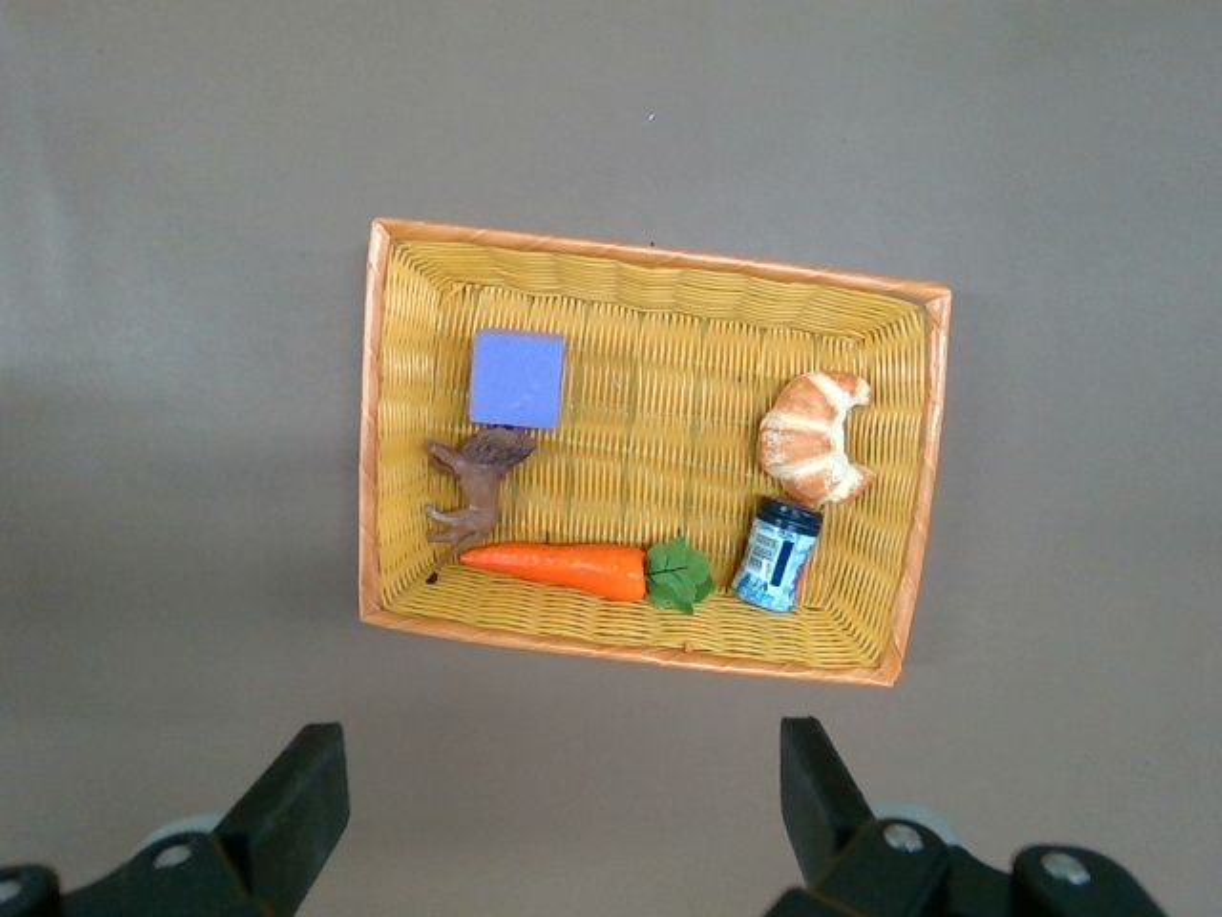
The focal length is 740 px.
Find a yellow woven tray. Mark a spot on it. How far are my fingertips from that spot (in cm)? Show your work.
Where the fingertips would meet: pixel (566, 730), depth ≈ 16.4 cm
Yellow woven tray: pixel (684, 342), depth ≈ 55.3 cm
Forward = object depth − fingertip depth = 55.3 − 16.4 = 38.9 cm
Right of the fingertips ≈ 6.3 cm
Down from the fingertips ≈ -14.8 cm
Straight-line distance = √(forward² + right² + down²) = √(38.9² + 6.3² + (-14.8)²) = 42.1 cm
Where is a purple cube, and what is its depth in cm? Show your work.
Location: (516, 363)
Edges: (513, 424), (520, 333)
Span in the image = √((520 − 513)² + (424 − 333)²) = 91 px
Physical span ≈ 6.1 cm
Depth = focal length × physical span ÷ span in the image = 740 × 6.1 ÷ 91 = 49.6 cm
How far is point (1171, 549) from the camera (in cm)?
57.0
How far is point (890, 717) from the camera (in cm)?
58.9
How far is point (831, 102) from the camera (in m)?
0.532
